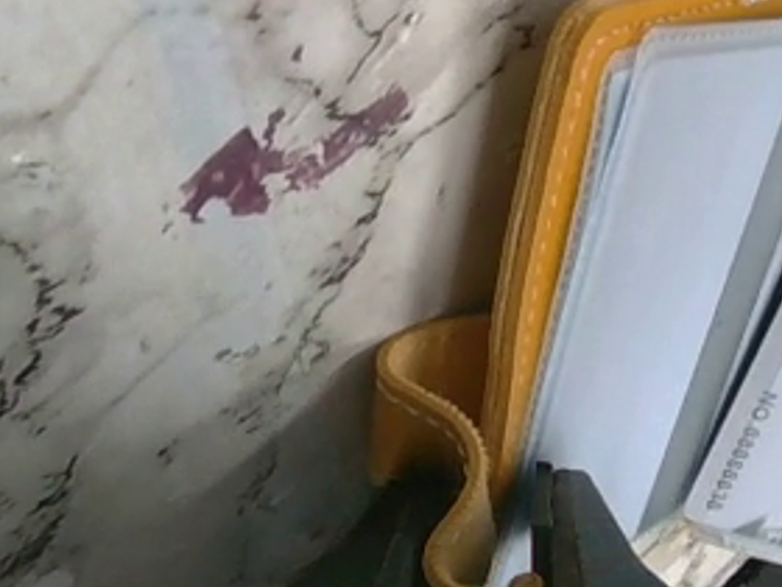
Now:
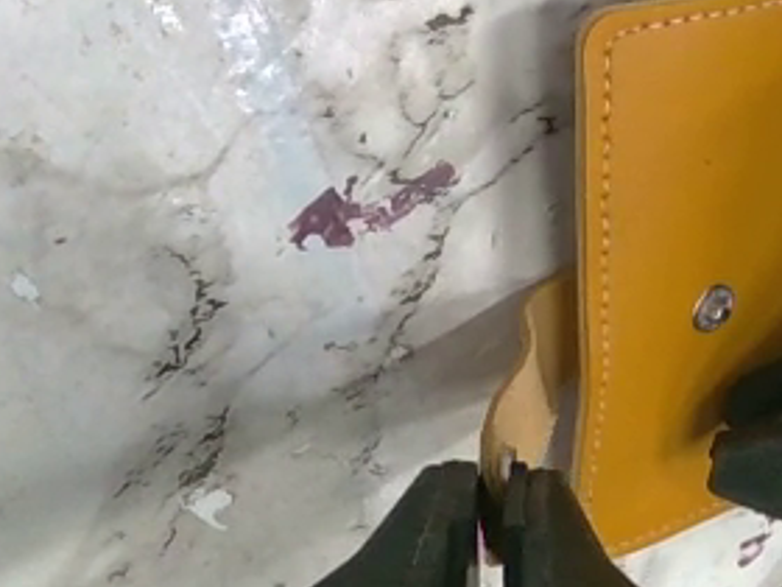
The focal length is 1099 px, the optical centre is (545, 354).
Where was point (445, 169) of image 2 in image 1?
[397, 97]
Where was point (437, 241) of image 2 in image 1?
[374, 200]
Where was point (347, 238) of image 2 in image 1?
[261, 202]
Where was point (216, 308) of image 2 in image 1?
[66, 319]
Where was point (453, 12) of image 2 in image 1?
out of view
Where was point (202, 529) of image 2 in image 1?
out of view
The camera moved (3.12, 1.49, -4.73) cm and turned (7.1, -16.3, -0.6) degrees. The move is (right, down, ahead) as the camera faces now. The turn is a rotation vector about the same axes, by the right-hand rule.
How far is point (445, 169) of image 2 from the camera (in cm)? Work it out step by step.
Same point in image 1: (397, 97)
Lens distortion: small
With the camera's turn undone = (397, 97) rotated by (-7.1, 16.3, 0.6) degrees = (714, 238)
Parallax in x = 714 - 445 = 269 px
Pixels from centre = 714 - 545 = 169 px
Depth = (focal length * move right - pixels from centre * move ahead) / parallax = (1099 * 3.12 - 169 * (-4.73)) / 269 = (3428.88 - (-799.37)) / 269 = 4228.25 / 269 = 15.7 cm
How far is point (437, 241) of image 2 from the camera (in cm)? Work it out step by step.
Same point in image 1: (374, 200)
Lens distortion: small
With the camera's turn undone = (374, 200) rotated by (-7.1, 16.3, 0.6) degrees = (690, 338)
Parallax in x = 690 - 437 = 253 px
Pixels from centre = 690 - 545 = 145 px
Depth = (focal length * move right - pixels from centre * move ahead) / parallax = (1099 * 3.12 - 145 * (-4.73)) / 253 = (3428.88 - (-685.85)) / 253 = 4114.73 / 253 = 16.3 cm
